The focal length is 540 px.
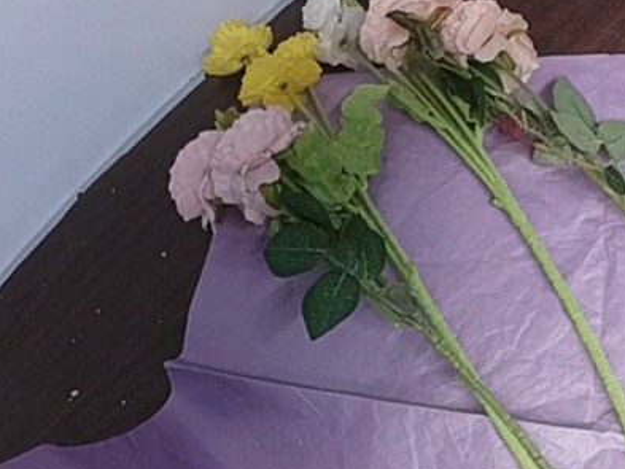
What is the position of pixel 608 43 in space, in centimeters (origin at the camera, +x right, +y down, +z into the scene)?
(22.9, -14.4, 35.3)

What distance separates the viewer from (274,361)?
1.122 feet

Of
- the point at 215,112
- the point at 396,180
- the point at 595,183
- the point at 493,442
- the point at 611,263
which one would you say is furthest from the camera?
the point at 215,112

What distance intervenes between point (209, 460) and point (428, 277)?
0.182 metres

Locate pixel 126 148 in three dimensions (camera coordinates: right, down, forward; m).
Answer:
(-0.186, -0.087, 0.511)

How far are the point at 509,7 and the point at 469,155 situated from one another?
15.9cm

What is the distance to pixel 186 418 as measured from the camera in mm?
342

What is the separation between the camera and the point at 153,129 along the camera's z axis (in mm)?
499

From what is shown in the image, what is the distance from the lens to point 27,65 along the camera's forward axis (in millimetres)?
412

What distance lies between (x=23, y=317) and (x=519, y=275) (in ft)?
1.420

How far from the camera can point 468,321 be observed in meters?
0.309

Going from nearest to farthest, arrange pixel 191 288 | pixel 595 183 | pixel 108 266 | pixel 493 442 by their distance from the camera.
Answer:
pixel 493 442 < pixel 595 183 < pixel 191 288 < pixel 108 266

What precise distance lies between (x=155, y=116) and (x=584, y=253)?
1.345 feet

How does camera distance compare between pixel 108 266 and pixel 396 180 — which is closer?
pixel 396 180

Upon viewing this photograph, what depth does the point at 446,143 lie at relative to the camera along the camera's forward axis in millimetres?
367

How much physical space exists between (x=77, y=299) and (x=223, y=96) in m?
0.229

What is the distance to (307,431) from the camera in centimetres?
31.0

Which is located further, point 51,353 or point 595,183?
point 51,353

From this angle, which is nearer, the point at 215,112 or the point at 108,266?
the point at 108,266

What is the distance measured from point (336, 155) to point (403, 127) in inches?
2.48

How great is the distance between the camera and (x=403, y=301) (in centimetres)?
28.7

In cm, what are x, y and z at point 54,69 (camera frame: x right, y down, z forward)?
(-23.1, -15.1, 43.1)

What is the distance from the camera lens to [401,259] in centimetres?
32.6
